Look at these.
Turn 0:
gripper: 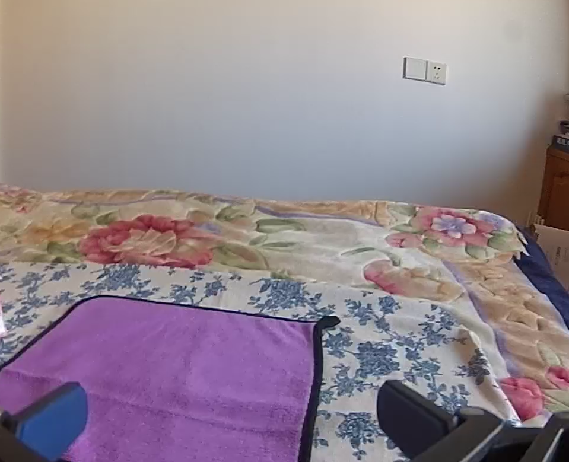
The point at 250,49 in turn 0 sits 1.62 m from the camera.
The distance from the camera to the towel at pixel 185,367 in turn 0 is 0.38 m.
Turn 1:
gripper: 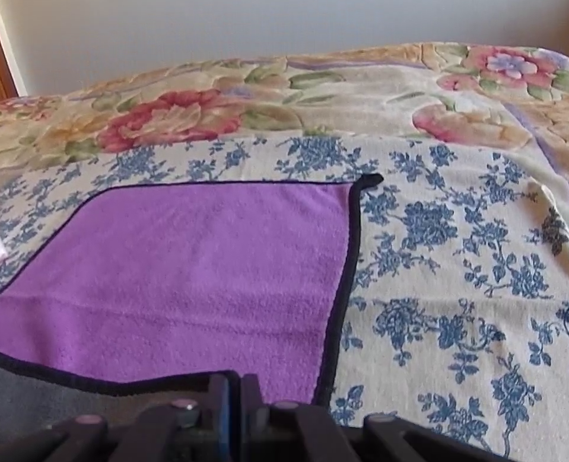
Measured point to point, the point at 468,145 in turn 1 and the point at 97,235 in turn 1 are 0.44 m apart.
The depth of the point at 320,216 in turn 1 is 0.37 m.
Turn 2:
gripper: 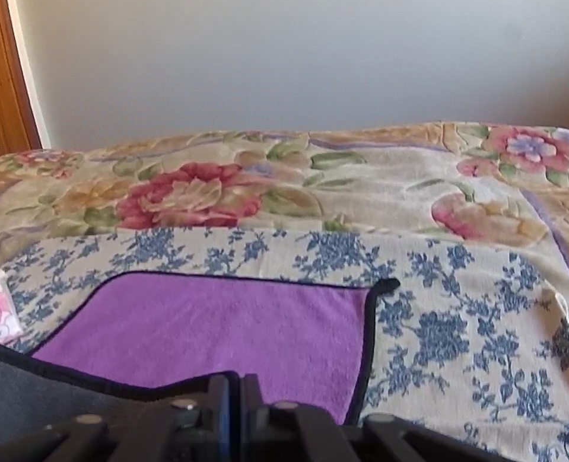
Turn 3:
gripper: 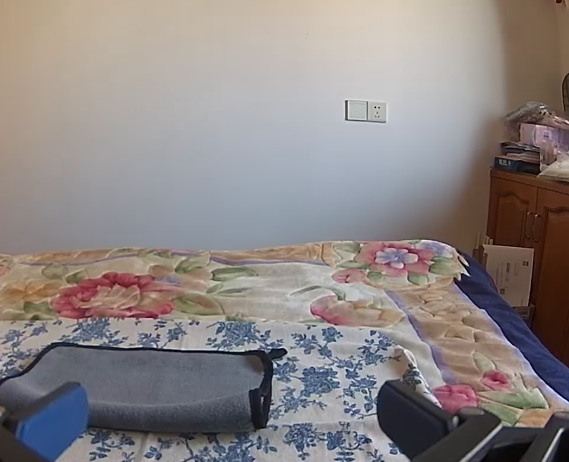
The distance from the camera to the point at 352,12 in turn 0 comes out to 1.55 m.
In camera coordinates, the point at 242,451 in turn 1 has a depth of 0.09 m.
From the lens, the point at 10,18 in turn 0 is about 1.59 m away.
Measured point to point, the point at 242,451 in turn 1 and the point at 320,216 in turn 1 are 0.29 m apart.
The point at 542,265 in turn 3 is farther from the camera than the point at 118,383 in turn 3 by 0.95 m.
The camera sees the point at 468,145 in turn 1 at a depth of 0.51 m.
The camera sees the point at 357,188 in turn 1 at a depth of 0.39 m.
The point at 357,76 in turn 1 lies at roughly 0.75 m from the camera.
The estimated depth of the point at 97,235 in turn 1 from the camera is 0.38 m.
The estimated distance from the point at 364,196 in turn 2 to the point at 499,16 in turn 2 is 1.19 m.
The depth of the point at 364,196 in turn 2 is 0.65 m.
